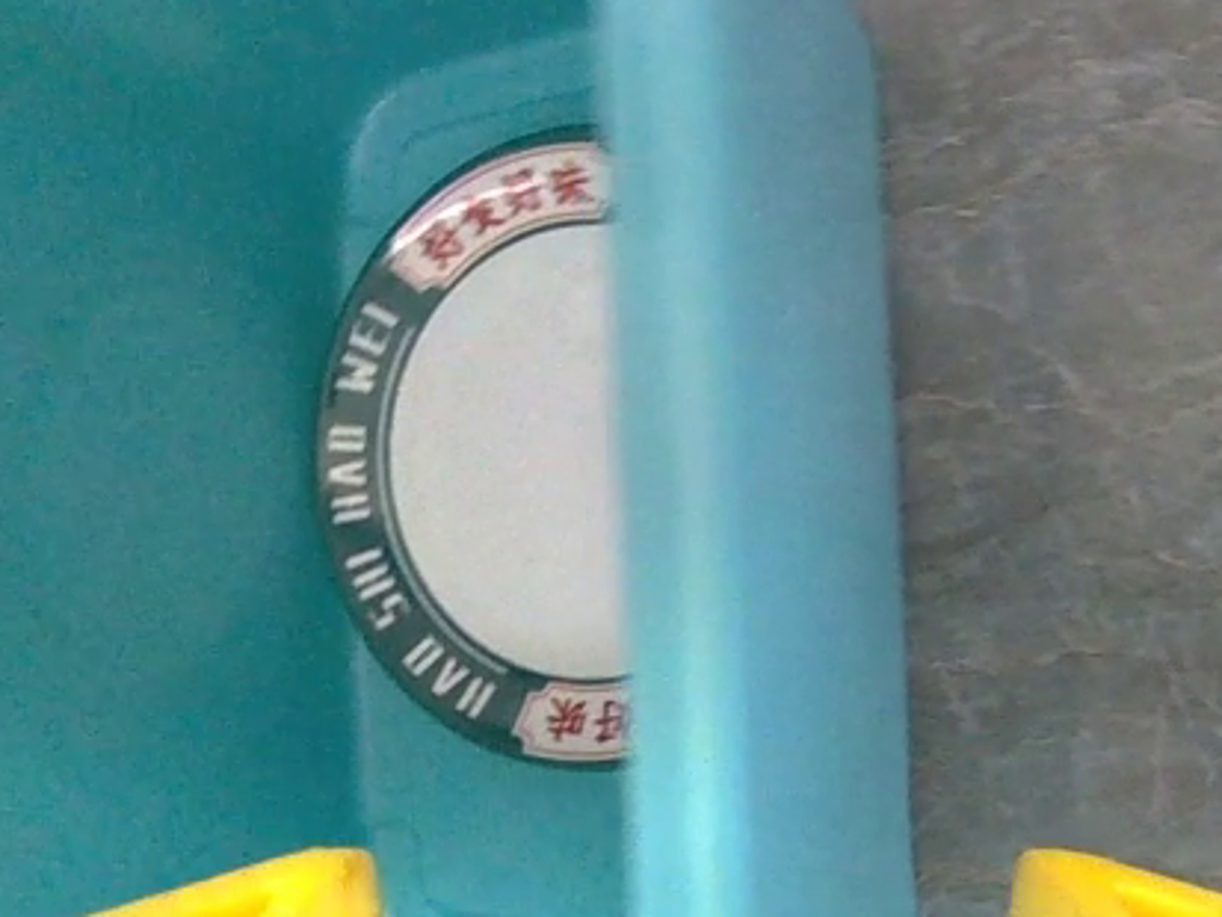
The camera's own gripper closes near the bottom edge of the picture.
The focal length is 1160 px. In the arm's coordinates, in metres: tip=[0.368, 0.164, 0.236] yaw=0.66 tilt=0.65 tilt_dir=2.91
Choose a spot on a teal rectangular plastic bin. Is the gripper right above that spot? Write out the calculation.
Teal rectangular plastic bin: at (110, 57)
Spot straight below the gripper: (1070, 641)
Gap right in the picture ≈ -0.228 m
Gap up in the picture ≈ 0.153 m
Picture right, in the arm's axes = (cos(yaw), sin(yaw)) = (cos(0.66), sin(0.66)) = (0.790, 0.613)
Picture up, in the arm's axes = (-sin(yaw), cos(yaw)) = (-0.613, 0.790)
Move = gap right × picture right + gap up × picture up = -0.228 × (0.790, 0.613) + 0.153 × (-0.613, 0.790) = (-0.274, -0.019) m
Target = tip + move = (0.368, 0.164) + (-0.274, -0.019) = (0.094, 0.145) m
Length of the move = √((-0.274)² + (-0.019)²) = 0.275 m
Lined up (within 0.02 m)? 0.275 ≥ 0.02, so no
